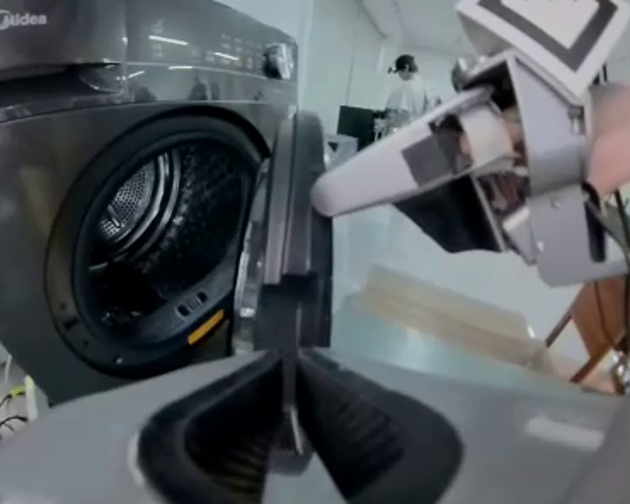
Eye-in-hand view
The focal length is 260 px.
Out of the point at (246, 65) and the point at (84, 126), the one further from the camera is the point at (246, 65).
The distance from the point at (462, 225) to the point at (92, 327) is 41.5 cm.
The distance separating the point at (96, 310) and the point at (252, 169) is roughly 34.2 cm.
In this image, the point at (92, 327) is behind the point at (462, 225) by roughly 10.1 cm.
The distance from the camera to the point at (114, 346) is 30.5 cm.
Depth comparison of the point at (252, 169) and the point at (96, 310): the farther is the point at (252, 169).
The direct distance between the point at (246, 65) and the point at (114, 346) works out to 46.6 cm.
